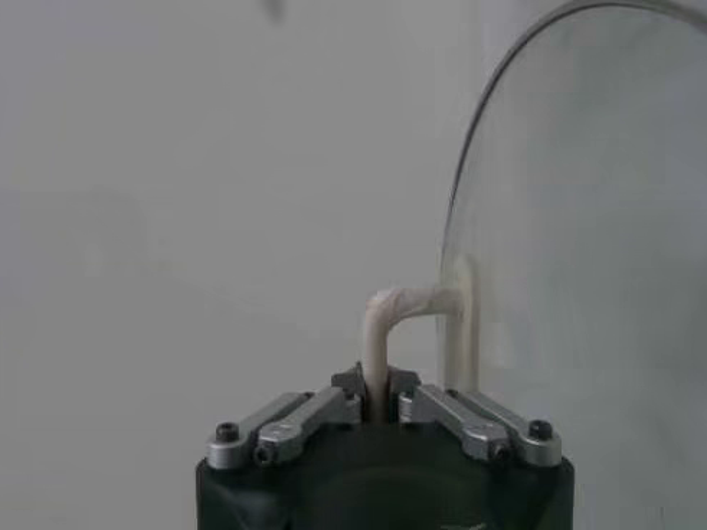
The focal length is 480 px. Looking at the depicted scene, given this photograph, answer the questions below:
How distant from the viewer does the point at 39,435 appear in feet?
1.877

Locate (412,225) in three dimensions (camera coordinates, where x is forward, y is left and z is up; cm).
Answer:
(55.4, -6.8, 4.6)

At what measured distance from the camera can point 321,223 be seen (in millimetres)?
554

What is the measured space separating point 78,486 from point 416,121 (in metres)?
0.603

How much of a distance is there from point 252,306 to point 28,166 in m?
0.313

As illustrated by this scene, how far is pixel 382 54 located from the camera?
0.542 meters

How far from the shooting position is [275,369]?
0.564 metres

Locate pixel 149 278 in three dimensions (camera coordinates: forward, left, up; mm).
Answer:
(559, 244, -16)

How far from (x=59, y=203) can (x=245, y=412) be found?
0.333 m

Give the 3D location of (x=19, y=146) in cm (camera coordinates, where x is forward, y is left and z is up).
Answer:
(54.6, 39.4, 14.0)

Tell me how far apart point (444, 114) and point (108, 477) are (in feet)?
1.954

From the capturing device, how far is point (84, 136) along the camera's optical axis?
54.8 cm

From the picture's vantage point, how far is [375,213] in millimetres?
553

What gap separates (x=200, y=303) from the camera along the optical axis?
22.06 inches

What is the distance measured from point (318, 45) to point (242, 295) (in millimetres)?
302

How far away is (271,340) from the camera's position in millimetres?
562

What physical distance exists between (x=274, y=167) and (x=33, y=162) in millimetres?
286

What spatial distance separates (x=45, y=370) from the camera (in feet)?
1.861
